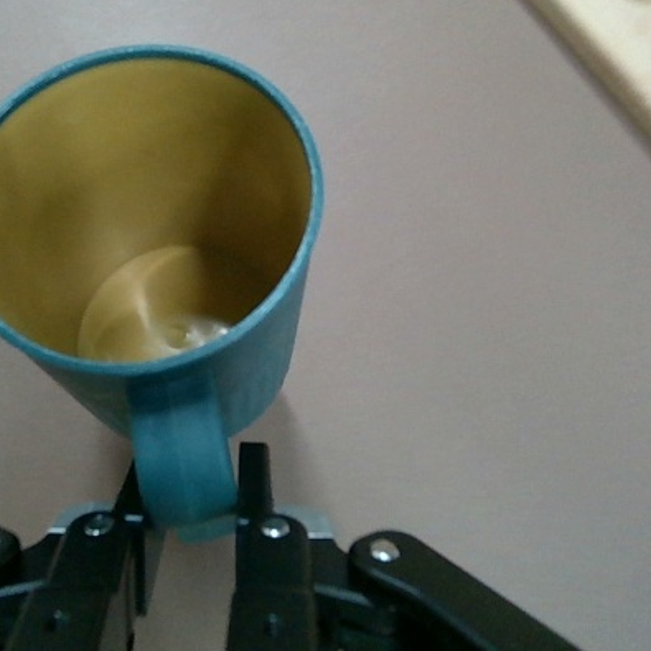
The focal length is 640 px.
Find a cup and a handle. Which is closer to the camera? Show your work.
Cup: pixel (132, 215), depth ≈ 19.9 cm
Handle: pixel (183, 465), depth ≈ 12.1 cm
Comparison: 12.1 < 19.9
Closer to the camera: handle
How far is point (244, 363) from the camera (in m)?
0.14
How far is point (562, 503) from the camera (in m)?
0.24
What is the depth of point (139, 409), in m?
0.12
